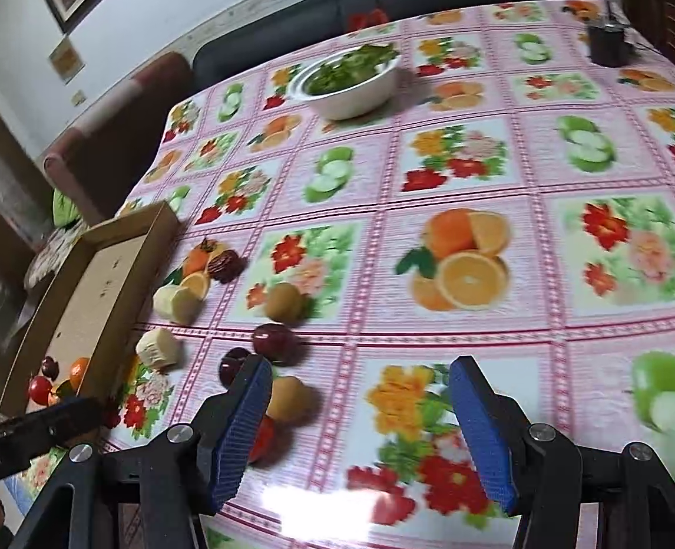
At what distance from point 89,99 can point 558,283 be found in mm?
2892

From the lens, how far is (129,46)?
1624 millimetres

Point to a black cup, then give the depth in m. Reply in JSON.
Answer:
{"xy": [608, 42], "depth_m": 0.286}

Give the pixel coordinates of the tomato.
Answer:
(263, 437)

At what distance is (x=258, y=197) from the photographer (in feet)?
1.252

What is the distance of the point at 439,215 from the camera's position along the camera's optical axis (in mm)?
265

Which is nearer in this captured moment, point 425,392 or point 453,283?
point 425,392

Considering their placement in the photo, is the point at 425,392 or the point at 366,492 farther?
the point at 425,392

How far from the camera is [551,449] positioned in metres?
0.065

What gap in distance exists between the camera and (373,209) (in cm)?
29.8

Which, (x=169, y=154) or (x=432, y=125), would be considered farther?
(x=169, y=154)

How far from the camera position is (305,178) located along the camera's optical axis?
0.369 metres

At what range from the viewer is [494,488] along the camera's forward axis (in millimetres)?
68

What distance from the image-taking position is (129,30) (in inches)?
60.39

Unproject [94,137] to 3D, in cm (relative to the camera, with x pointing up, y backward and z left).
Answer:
(56.3, -119.1, 102.7)

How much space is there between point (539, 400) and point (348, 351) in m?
0.116

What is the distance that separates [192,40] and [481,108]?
6.406 feet

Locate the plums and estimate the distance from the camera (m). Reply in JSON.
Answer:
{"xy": [278, 343], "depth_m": 0.221}

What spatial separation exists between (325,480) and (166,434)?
123 millimetres

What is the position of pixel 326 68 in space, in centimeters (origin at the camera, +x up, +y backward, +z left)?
(27.0, -42.2, 1.7)
